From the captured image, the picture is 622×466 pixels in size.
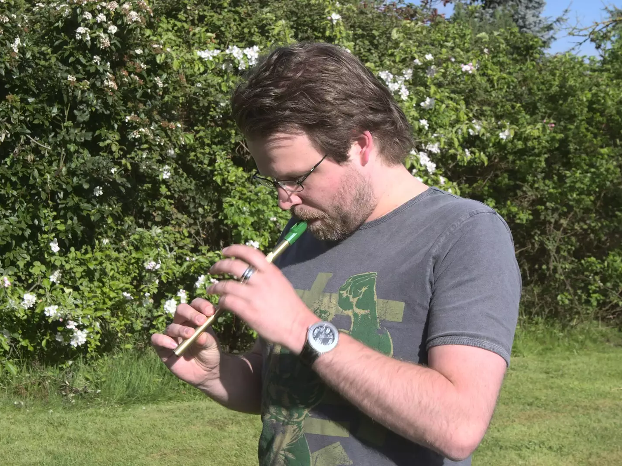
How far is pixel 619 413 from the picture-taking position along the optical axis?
5096 mm

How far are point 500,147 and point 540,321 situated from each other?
175 cm

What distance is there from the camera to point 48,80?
16.0 ft

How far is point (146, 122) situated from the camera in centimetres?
510

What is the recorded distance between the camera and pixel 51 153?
4887 mm

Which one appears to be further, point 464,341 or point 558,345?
point 558,345

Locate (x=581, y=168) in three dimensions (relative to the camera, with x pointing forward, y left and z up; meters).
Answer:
(6.84, -2.58, 0.61)

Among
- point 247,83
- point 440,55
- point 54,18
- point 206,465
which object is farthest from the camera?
point 440,55

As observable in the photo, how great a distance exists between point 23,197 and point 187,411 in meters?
1.81

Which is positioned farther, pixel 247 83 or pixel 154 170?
pixel 154 170

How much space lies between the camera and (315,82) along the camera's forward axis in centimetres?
175

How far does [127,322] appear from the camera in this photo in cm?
508

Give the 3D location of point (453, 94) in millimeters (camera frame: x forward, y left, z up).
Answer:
(6252, -1242, 1204)

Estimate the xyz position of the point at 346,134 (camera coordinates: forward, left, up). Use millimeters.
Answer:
(1759, -87, 241)

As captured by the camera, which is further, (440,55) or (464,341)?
(440,55)

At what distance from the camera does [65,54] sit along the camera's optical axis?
16.0 feet

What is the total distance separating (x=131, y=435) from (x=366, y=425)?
323cm

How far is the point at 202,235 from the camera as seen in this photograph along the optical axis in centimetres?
567

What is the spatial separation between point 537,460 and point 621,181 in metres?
3.95

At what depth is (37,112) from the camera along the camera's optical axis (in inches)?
191

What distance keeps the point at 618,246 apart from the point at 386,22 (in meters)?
3.31

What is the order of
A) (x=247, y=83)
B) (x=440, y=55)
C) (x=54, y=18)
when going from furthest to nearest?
(x=440, y=55) > (x=54, y=18) > (x=247, y=83)

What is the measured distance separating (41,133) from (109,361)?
1.65 m
